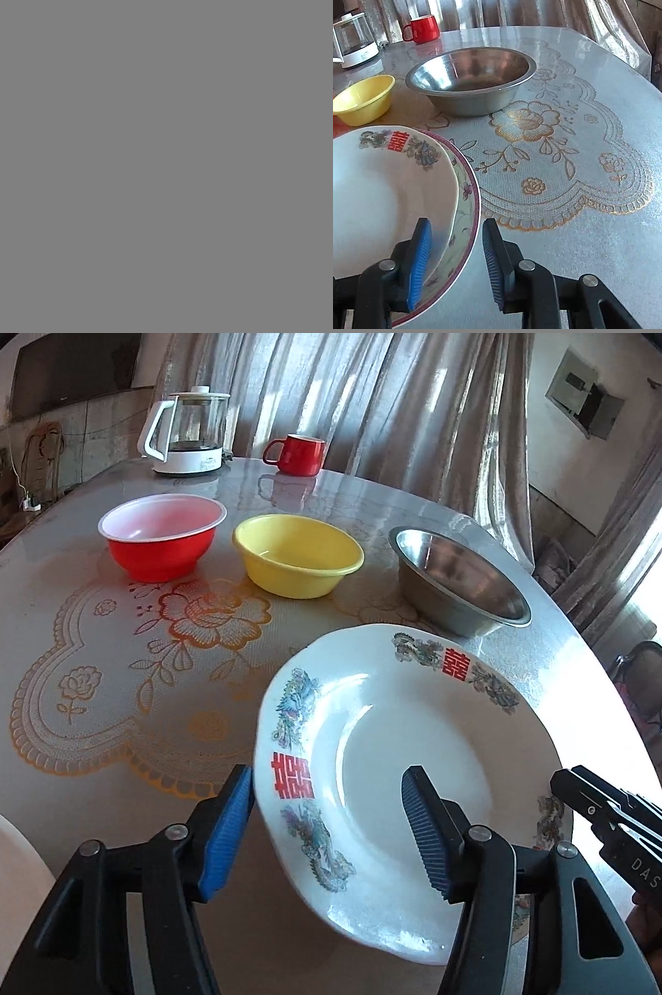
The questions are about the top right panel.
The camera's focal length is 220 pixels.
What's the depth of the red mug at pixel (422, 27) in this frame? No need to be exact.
around 536 mm
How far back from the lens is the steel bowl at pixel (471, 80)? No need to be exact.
around 307 mm
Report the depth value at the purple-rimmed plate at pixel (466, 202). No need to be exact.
around 137 mm
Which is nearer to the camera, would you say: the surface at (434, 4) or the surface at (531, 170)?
the surface at (531, 170)
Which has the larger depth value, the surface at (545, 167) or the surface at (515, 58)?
the surface at (515, 58)
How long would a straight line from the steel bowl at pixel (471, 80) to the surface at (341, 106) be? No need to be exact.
around 215 mm
